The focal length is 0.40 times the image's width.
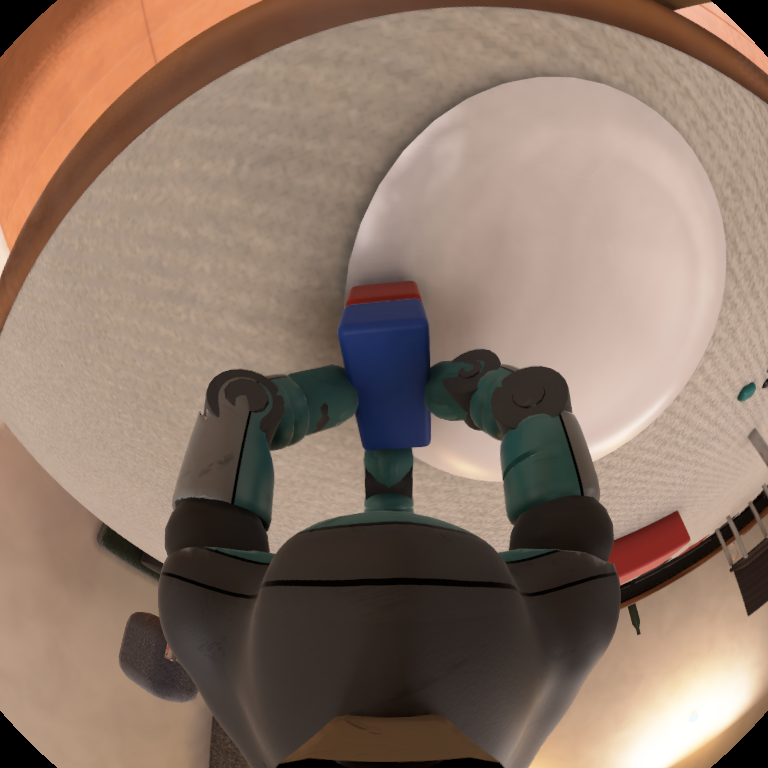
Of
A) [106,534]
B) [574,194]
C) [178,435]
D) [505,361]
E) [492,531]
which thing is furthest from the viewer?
[106,534]

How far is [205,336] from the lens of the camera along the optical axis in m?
0.15

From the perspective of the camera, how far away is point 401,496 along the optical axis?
0.13 meters

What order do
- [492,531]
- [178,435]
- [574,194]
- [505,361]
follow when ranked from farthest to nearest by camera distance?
1. [492,531]
2. [178,435]
3. [505,361]
4. [574,194]

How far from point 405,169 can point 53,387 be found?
14.64 inches

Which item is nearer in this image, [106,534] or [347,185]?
[347,185]

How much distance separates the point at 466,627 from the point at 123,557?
2.09 meters

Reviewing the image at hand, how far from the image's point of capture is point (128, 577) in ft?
3.71

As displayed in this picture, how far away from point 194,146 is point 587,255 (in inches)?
7.88

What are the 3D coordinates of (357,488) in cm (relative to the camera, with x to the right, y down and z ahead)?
(-2.2, 8.8, 24.5)

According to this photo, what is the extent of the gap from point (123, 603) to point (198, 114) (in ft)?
7.49

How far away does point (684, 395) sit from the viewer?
183 mm

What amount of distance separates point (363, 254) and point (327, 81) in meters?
0.08

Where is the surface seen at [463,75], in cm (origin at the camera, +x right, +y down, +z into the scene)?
(3.3, -12.7, 7.6)

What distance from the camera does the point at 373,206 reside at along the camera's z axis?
0.11m

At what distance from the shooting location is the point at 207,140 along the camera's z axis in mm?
89

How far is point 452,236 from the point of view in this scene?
119mm

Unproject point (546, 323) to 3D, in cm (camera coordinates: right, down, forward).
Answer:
(9.0, -3.3, 14.9)

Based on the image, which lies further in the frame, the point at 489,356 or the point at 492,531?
the point at 492,531

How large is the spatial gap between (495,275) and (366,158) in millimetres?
80

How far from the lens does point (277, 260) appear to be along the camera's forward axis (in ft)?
0.43

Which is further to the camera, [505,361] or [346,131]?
[505,361]

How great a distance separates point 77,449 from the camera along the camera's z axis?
0.24 m
